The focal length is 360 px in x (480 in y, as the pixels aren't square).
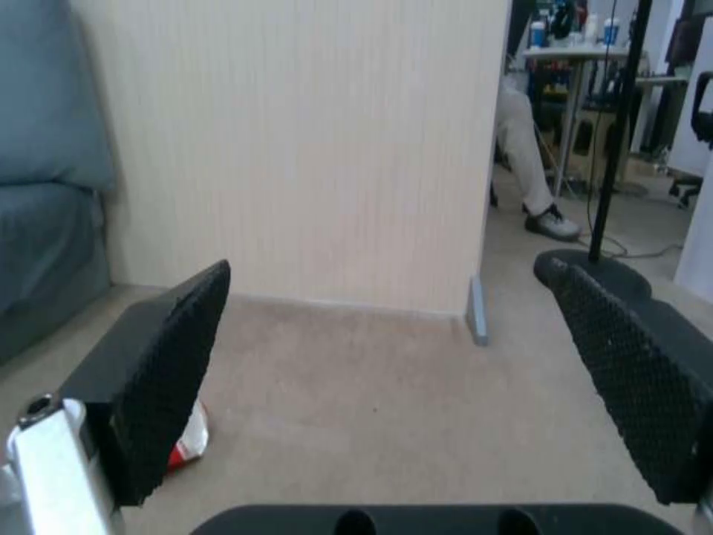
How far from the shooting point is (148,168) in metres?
1.13

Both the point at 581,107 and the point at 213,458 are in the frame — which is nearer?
the point at 213,458

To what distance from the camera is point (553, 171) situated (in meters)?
2.85

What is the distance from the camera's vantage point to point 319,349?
1.01 m

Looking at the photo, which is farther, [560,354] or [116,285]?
[116,285]

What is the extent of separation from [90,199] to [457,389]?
3.751 feet

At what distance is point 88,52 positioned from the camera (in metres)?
1.04

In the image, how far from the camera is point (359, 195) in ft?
3.60

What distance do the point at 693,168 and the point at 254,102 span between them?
11.781 feet

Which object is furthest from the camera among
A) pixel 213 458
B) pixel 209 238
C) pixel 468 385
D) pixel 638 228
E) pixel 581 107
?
pixel 581 107

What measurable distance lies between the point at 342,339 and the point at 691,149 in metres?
3.47

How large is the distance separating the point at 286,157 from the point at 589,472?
94.0 centimetres

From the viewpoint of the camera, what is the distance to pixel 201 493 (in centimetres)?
65.0

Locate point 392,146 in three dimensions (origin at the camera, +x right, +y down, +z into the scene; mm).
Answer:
(102, -266, 1045)

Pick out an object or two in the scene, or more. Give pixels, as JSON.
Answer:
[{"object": "cup", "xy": [188, 443]}]

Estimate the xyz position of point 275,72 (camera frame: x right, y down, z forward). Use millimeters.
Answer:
(-230, -416, 1013)

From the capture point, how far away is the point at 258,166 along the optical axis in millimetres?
1096

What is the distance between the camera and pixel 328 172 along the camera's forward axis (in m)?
1.08
